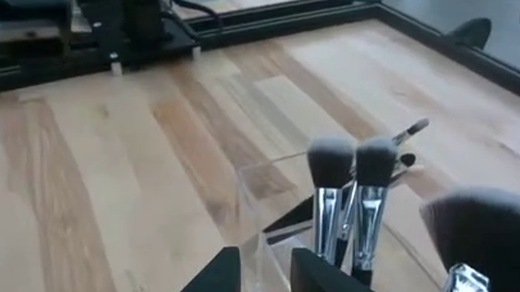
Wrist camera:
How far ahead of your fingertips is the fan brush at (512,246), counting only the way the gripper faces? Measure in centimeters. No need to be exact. About 5 cm
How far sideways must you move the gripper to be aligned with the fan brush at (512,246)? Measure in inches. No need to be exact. Right: 4 in
